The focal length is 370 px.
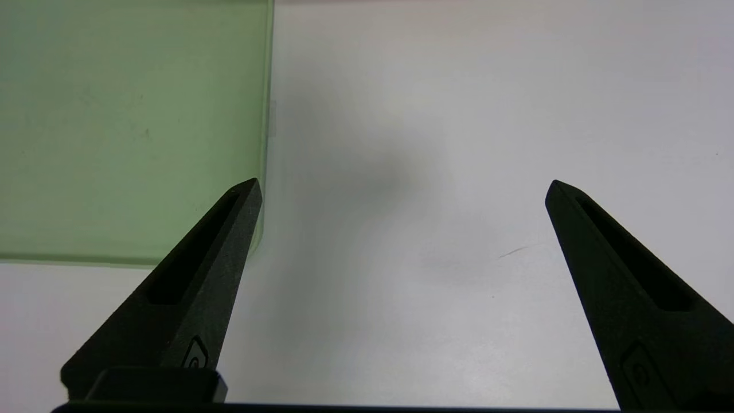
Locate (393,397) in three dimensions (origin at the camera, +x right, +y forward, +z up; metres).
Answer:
(0.018, 0.288, -0.146)

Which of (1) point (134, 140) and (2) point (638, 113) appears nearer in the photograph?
(2) point (638, 113)

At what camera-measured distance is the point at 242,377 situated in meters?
0.298

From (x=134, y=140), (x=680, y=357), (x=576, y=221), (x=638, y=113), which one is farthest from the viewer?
(x=134, y=140)

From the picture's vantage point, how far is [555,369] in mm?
280

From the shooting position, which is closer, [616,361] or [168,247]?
[616,361]

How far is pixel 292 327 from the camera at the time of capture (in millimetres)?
297

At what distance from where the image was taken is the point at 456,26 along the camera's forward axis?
30.2cm

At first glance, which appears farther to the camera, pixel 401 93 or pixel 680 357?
pixel 401 93

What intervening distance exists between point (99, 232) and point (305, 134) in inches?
7.66

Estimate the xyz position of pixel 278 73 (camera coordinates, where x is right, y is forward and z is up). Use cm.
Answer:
(-7.6, 31.0, 11.3)

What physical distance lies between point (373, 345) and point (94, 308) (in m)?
0.237

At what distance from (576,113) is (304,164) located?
220mm

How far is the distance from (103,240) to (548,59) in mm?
397

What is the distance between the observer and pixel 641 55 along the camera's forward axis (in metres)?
0.291

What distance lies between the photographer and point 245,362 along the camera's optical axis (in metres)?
0.298

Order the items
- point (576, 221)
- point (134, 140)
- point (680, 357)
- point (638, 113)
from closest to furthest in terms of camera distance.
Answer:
point (680, 357)
point (576, 221)
point (638, 113)
point (134, 140)

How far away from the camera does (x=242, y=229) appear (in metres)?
0.101

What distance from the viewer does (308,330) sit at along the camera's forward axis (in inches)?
11.66

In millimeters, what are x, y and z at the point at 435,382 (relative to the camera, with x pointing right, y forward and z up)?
(50, 286, -134)

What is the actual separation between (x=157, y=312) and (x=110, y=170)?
31.0 cm

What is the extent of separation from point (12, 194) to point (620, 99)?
0.513 metres

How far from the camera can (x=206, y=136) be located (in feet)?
1.018
